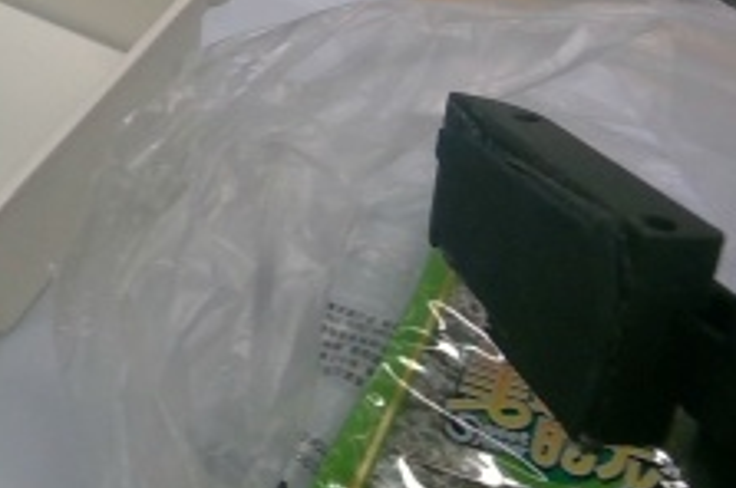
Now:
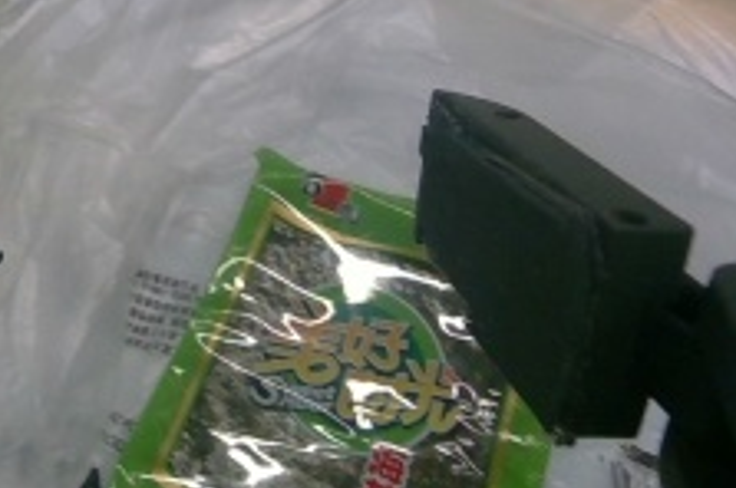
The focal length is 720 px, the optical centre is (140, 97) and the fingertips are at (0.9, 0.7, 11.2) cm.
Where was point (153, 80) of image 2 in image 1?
[388, 120]
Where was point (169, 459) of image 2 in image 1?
[368, 480]
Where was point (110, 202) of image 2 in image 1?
[311, 229]
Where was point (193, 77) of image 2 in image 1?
[428, 122]
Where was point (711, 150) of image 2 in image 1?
out of view
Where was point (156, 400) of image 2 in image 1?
[351, 424]
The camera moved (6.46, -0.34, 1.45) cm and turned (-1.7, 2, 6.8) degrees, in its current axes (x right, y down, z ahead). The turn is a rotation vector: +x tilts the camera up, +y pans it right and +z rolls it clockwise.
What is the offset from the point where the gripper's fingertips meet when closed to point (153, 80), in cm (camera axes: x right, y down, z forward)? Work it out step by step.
Match in image 1: (388, 120)
Lens distortion: small
With the camera's turn undone = (388, 120) rotated by (1.7, -2, -6.8) degrees = (360, 71)
Parallax in x = 360 − 153 = 207 px
Pixels from centre = 360 − 140 = 220 px
Depth = (focal length × move right − pixels from centre × move ahead) / parallax = (720 × 6.46 − 220 × 1.45) / 207 = (4651.2 − 319) / 207 = 4332.2 / 207 = 20.9 cm
Right of the camera = (x − centre x) × depth / focal length = (153 − 140) × 20.9 / 720 = 0.4 cm
Down from the camera = (y − centre y) × depth / focal length = (80 − 97) × 20.9 / 720 = -0.5 cm
Offset = (right, down, depth) − fingertips = (0.4, -0.5, 20.9) − (0.9, 0.7, 11.2) = (-0.5, -1.2, 9.7) cm
Would closing now pinch that exact spot? no
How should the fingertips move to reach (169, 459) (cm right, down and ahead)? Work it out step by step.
Match in image 1: (368, 480)
Lens distortion: small
With the camera's turn undone = (368, 480) rotated by (1.7, -2, -6.8) degrees = (379, 422)
Parallax in x = 379 − 169 = 210 px
Pixels from centre = 379 − 140 = 239 px
Depth = (focal length × move right − pixels from centre × move ahead) / parallax = (720 × 6.46 − 239 × 1.45) / 210 = (4651.2 − 346.55) / 210 = 4304.65 / 210 = 20.5 cm
Right of the camera = (x − centre x) × depth / focal length = (169 − 140) × 20.5 / 720 = 0.8 cm
Down from the camera = (y − centre y) × depth / focal length = (459 − 97) × 20.5 / 720 = 10.3 cm
Offset = (right, down, depth) − fingertips = (0.8, 10.3, 20.5) − (0.9, 0.7, 11.2) = (-0.1, 9.6, 9.3) cm
Would closing now pinch that exact spot? no
